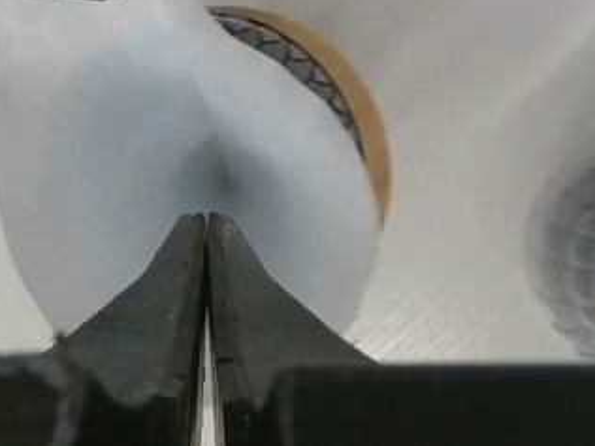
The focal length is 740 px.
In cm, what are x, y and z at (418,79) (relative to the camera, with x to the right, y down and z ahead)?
(6.3, -7.6, 39.1)

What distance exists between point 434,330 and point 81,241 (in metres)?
0.240

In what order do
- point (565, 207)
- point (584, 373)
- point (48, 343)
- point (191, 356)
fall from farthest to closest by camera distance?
point (48, 343)
point (565, 207)
point (191, 356)
point (584, 373)

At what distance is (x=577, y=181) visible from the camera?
38.0cm

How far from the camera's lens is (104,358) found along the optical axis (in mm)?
78

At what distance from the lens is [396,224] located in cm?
39.7

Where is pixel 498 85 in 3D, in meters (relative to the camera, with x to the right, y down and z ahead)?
(0.103, -0.072, 0.390)

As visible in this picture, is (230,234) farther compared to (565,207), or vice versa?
(565,207)

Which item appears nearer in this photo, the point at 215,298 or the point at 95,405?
the point at 95,405

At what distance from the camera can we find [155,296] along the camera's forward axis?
0.320 feet

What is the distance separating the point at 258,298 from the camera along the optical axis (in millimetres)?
99

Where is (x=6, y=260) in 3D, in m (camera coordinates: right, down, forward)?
(-0.164, 0.022, 0.404)

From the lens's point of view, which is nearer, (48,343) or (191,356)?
(191,356)

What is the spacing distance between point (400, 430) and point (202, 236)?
0.096 metres

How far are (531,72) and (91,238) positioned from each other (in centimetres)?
26.9

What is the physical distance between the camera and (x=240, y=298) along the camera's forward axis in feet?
0.323

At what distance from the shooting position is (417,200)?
396 millimetres

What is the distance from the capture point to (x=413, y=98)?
0.392 meters

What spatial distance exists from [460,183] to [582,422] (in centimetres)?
36.8

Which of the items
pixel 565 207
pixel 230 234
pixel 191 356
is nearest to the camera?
pixel 191 356

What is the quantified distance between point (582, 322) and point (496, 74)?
0.129 metres

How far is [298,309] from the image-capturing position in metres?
0.095

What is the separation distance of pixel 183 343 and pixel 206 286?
0.078ft
